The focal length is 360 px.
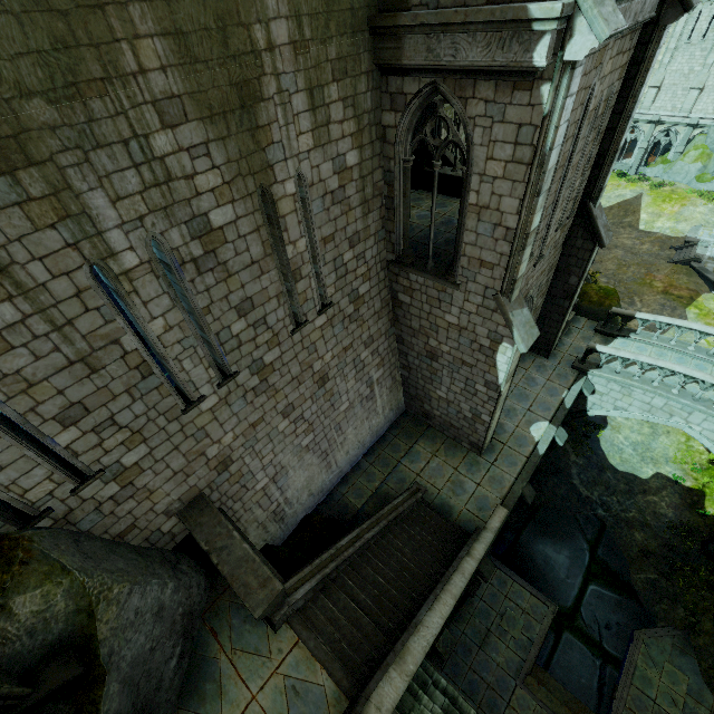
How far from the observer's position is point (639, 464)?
19.5 meters

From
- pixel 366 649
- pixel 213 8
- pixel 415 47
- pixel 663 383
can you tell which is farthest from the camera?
pixel 663 383

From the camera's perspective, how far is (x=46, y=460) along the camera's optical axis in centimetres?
609

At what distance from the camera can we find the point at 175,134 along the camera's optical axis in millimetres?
5449

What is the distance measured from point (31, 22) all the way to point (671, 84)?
51.8 meters

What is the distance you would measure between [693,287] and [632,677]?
1112 inches

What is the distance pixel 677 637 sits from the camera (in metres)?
14.5

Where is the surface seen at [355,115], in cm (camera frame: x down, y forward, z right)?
(-531, 785, -4)

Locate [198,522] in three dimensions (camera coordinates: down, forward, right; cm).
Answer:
(391, 843, -375)

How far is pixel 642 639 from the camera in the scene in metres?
14.6

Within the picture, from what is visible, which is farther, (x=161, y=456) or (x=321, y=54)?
(x=161, y=456)

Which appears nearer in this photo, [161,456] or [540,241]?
[161,456]

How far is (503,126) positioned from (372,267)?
487 cm

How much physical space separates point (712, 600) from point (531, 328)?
16.1 metres

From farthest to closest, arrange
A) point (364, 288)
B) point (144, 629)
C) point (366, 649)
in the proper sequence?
point (364, 288) → point (366, 649) → point (144, 629)

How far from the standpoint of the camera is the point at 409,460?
46.8ft

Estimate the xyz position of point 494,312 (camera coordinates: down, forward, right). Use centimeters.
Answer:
(-119, 962, 371)

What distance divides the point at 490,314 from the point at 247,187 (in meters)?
6.76

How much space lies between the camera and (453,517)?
1258cm

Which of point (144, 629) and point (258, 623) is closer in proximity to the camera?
point (144, 629)

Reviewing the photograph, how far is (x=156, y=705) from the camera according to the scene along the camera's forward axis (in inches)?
255

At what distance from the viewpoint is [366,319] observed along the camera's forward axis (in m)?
11.5

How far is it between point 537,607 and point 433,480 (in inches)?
326
